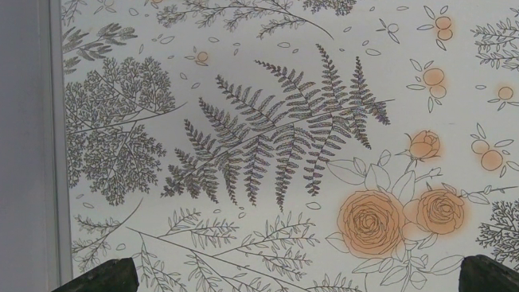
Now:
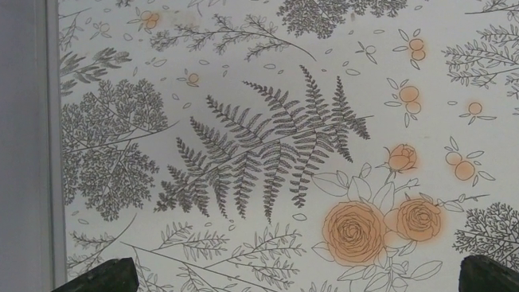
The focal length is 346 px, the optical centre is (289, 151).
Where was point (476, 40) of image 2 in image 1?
[509, 18]
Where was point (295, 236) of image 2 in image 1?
[308, 226]
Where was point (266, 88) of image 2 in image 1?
[279, 68]
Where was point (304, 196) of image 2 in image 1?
[318, 183]
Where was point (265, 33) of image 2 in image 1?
[279, 8]
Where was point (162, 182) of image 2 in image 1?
[169, 166]
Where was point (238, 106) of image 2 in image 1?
[249, 87]
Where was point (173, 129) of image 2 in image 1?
[180, 110]
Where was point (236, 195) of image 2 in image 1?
[247, 181]
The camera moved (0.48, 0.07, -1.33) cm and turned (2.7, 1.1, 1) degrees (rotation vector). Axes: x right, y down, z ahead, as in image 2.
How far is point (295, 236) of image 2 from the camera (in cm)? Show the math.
In image 1: (308, 226)
Lens distortion: small
With the camera's turn undone = (308, 226) rotated by (-2.7, -1.1, -1) degrees = (303, 243)
Disparity in x = 303 - 295 = 8 px, too small to triangulate
Depth ≈ 22.4 cm
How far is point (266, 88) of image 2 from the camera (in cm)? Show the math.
In image 1: (279, 68)
Lens distortion: small
With the camera's turn undone = (279, 68) rotated by (-2.7, -1.1, -1) degrees = (271, 85)
Disparity in x = 271 - 266 = 5 px, too small to triangulate
Depth ≈ 24.8 cm
